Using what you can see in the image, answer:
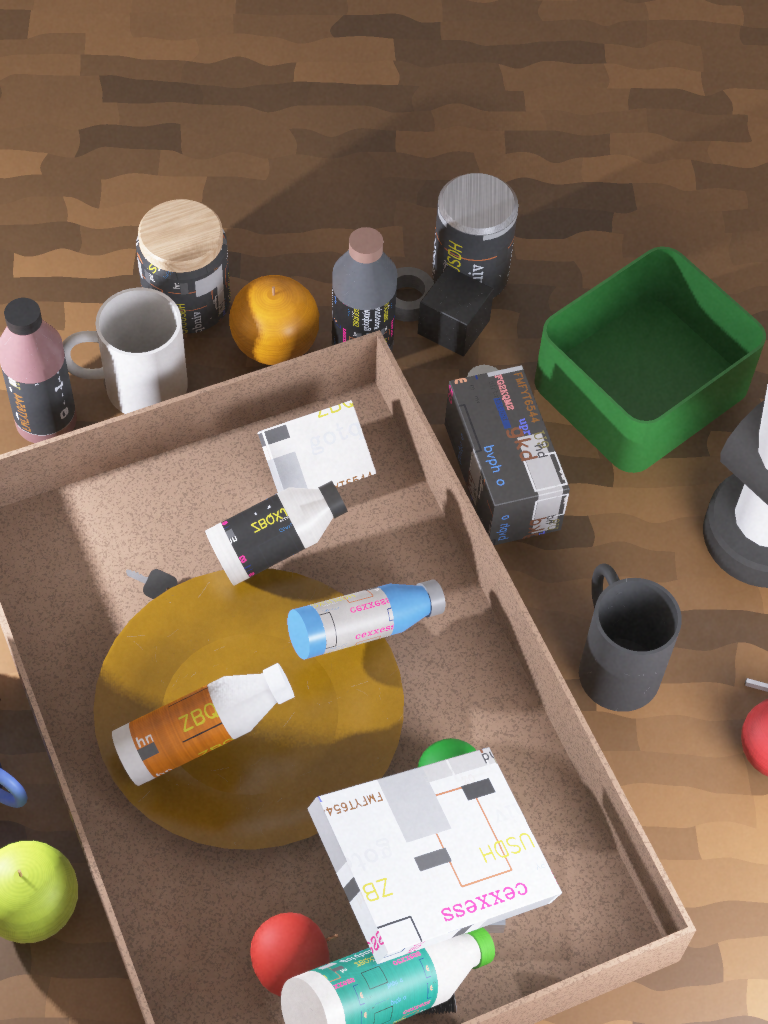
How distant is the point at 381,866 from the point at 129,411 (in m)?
0.536

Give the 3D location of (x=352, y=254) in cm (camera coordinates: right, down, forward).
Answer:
(-2.8, -22.5, 161.9)

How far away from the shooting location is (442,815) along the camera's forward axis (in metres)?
1.404

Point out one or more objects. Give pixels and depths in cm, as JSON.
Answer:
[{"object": "box", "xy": [318, 449], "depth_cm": 163.1}, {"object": "bottle", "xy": [274, 529], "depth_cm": 154.1}]

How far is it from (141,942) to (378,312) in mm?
589

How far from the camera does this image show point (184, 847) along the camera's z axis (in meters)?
1.482

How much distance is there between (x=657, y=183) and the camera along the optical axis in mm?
1862

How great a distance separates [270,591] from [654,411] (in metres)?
0.404

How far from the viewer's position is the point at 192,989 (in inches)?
56.04

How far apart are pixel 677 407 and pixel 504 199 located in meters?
0.256

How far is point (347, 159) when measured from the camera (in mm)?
1866

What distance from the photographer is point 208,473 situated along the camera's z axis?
5.462 ft

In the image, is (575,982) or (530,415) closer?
(575,982)

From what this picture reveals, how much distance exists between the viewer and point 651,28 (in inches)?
77.70

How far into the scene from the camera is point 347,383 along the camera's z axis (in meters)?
1.706

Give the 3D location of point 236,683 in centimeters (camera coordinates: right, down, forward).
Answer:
(-11.6, 13.5, 146.4)

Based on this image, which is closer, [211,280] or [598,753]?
[598,753]

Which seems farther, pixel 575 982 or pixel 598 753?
pixel 598 753
